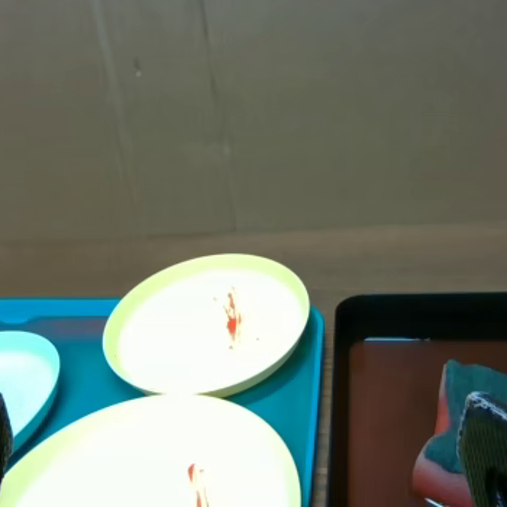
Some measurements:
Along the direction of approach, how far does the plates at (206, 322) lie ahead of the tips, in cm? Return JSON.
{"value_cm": 30.1}
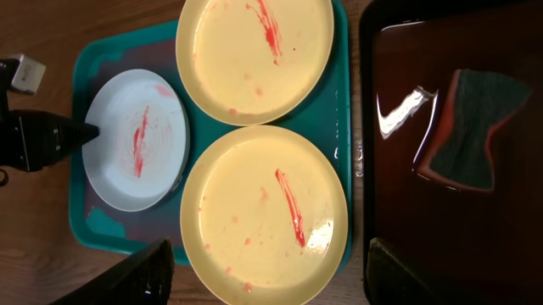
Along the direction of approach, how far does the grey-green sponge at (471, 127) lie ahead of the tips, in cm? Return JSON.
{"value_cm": 15.1}
